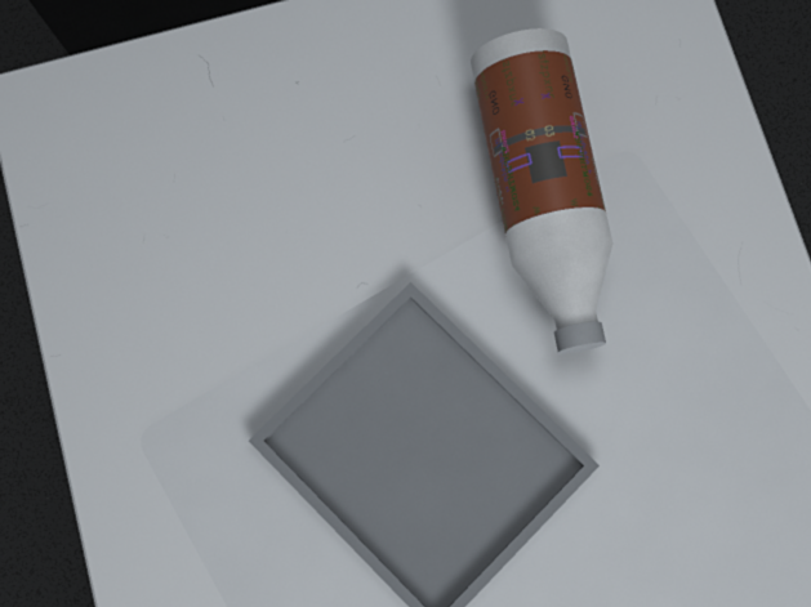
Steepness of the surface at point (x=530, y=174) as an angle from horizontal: 26 degrees
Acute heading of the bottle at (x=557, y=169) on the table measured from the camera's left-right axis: 80 degrees
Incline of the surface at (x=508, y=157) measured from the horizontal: 49 degrees
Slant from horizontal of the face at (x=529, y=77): 5 degrees
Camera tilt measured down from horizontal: 78 degrees
